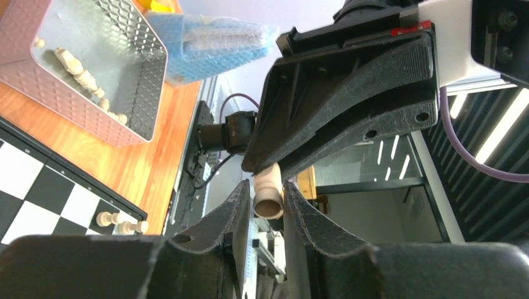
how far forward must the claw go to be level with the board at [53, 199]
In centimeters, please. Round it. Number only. 4
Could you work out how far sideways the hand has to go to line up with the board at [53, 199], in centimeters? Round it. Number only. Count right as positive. -20
